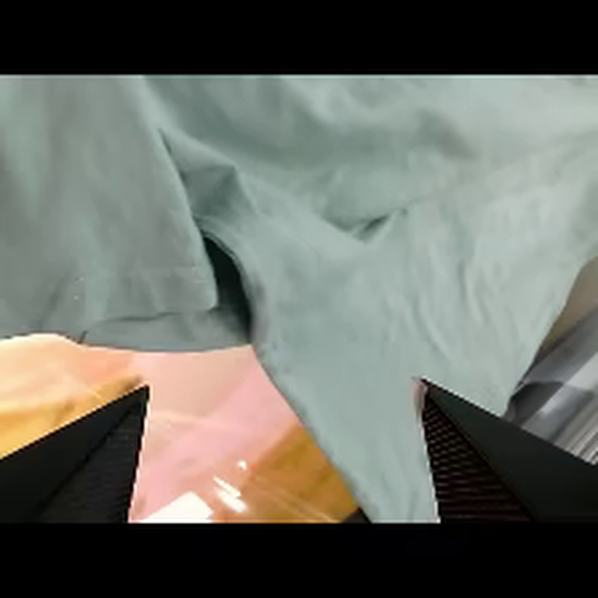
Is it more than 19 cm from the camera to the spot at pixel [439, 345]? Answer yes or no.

Yes.

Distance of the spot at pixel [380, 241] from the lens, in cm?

Around 39.2 cm.

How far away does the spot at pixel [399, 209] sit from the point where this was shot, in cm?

Somewhere near 39.8 cm.

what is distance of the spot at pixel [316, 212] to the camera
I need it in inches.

The camera is 13.5 in from the spot at pixel [316, 212].

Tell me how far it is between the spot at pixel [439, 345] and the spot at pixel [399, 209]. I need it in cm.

They're about 11.7 cm apart.

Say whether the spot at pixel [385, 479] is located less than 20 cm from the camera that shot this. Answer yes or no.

No.

